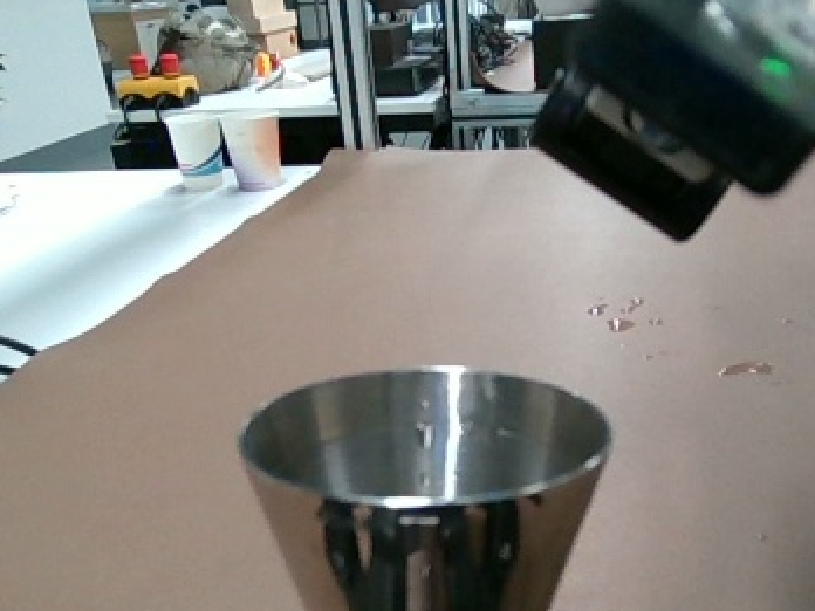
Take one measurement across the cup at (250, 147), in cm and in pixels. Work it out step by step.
Real size ~ 9.1 cm
Edges: (250, 111), (250, 188)
Apparent size = 188 - 111 = 77 px
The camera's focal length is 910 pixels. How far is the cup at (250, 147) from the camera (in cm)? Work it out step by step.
Distance = focal length * real size / apparent size = 910 * 9.1 / 77 = 107.5 cm
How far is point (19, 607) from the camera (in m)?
0.376
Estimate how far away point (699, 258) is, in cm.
75.6
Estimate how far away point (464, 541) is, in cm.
9.8
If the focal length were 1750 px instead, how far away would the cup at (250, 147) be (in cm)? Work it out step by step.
Distance = focal length * real size / apparent size = 1750 * 9.1 / 77 = 206.8 cm
